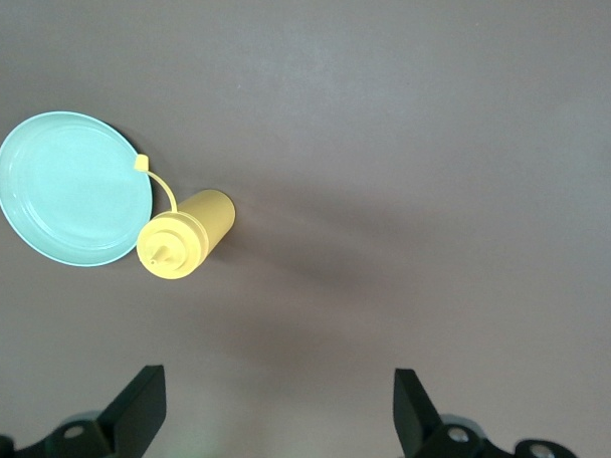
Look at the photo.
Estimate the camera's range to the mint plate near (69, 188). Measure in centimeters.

Estimated at 51.3 centimeters.

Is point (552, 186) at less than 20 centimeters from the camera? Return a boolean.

False

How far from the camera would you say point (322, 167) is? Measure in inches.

About 19.9 inches.

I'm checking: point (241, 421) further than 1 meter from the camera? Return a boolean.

False

